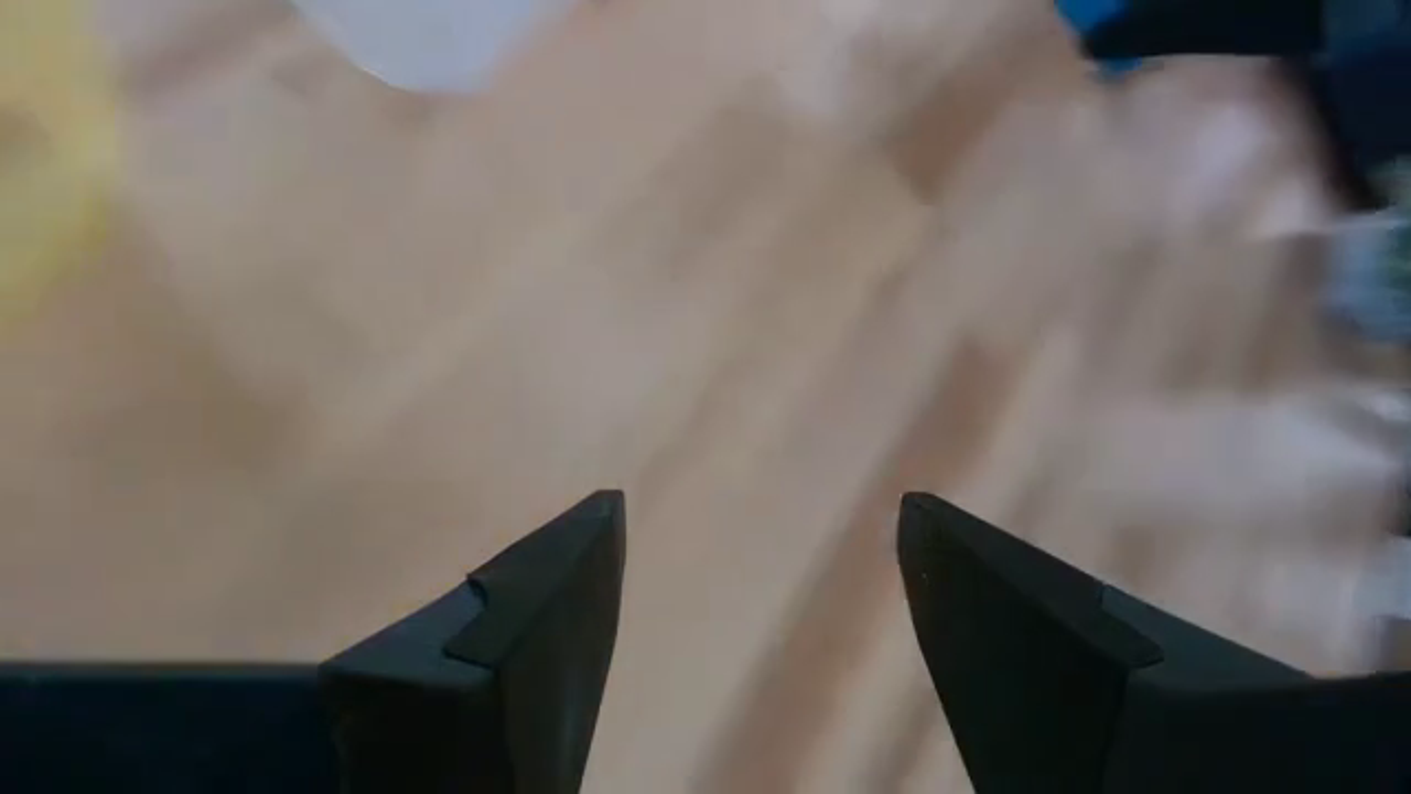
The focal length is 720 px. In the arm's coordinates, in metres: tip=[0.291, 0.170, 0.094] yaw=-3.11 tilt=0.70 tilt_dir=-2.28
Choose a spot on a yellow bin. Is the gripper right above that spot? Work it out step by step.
Yellow bin: pixel (56, 100)
Spot straight below the gripper: (561, 518)
Gap right in the image ≈ -0.117 m
Gap up in the image ≈ 0.091 m
Image right, in the arm's axes = (cos(yaw), sin(yaw)) = (cos(-3.11), sin(-3.11)) = (-1.000, -0.032)
Image up, in the arm's axes = (-sin(yaw), cos(yaw)) = (0.032, -1.000)
Move = gap right × image right + gap up × image up = -0.117 × (-1.000, -0.032) + 0.091 × (0.032, -1.000) = (0.120, -0.087) m
Goal = tip + move = (0.291, 0.170) + (0.120, -0.087) = (0.411, 0.083) m
Distance to move = √(0.120² + (-0.087)²) = 0.148 m
Lined up (within 0.02 m)? 0.148 ≥ 0.02, so no
